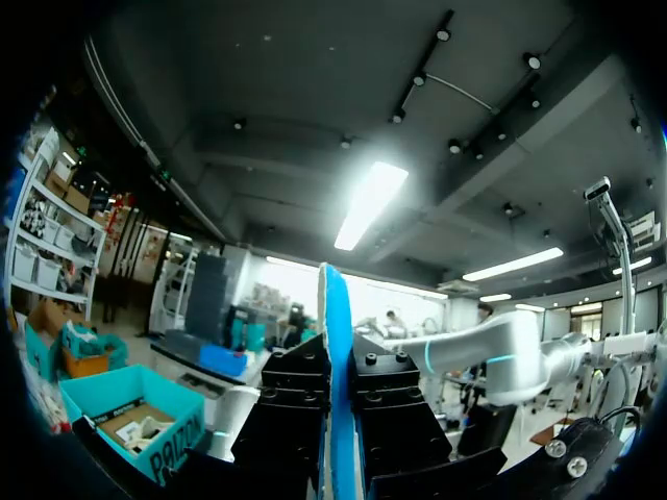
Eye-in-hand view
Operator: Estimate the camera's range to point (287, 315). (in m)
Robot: Approximately 4.30 metres
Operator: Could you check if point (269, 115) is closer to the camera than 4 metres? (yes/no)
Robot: Yes
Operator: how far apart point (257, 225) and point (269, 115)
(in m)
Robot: Approximately 2.92 metres
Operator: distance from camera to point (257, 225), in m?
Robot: Approximately 4.53 metres
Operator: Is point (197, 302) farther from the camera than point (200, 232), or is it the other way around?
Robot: Point (200, 232)
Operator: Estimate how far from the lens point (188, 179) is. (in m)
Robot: Approximately 2.46 metres
